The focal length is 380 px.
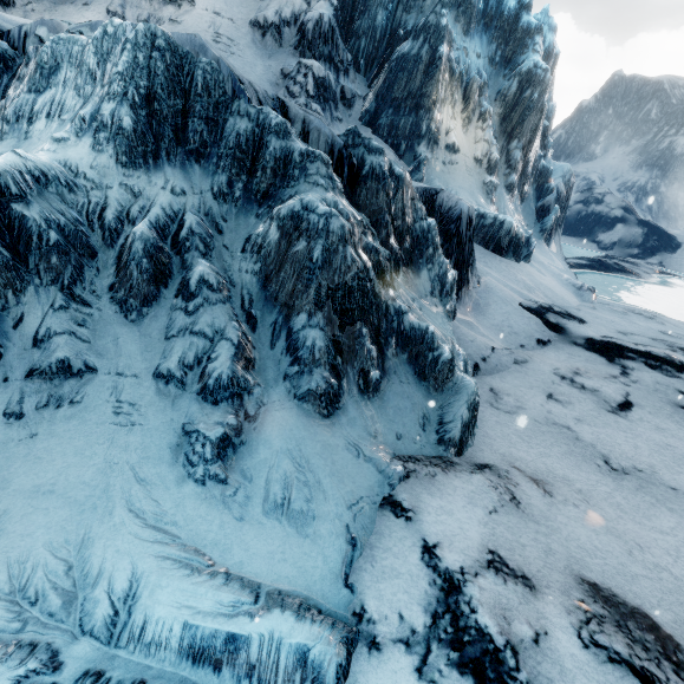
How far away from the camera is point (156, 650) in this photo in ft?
9.03

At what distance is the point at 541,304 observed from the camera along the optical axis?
12591 millimetres

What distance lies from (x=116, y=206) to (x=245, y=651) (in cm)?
525

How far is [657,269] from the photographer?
1309 inches

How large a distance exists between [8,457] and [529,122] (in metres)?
22.3

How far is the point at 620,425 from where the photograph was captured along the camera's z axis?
24.3 ft

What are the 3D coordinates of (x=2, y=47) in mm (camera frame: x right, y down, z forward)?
(-5505, -4776, 6110)

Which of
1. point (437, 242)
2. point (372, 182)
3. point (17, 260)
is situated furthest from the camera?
point (437, 242)

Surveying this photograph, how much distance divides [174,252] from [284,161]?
234cm

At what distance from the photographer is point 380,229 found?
7751 mm

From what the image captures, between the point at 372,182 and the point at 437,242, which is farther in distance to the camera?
the point at 437,242

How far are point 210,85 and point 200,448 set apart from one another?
5.64 metres

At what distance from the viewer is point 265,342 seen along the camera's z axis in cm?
517

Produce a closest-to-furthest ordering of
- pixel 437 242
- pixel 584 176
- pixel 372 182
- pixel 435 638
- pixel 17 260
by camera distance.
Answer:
1. pixel 435 638
2. pixel 17 260
3. pixel 372 182
4. pixel 437 242
5. pixel 584 176

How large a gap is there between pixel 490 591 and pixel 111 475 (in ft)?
12.6

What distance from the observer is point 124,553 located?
3.10 metres

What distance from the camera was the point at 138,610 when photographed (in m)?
2.84

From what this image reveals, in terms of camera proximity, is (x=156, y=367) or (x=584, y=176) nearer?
(x=156, y=367)

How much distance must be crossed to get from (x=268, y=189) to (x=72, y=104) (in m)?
3.06

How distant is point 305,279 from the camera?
5224mm

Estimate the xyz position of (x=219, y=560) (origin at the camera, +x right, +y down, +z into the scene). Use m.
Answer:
(-1.10, 1.96, 3.39)

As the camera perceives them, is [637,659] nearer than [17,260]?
Yes

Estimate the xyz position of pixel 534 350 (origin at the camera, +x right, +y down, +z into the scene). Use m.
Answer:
(5.17, 0.22, 10.18)
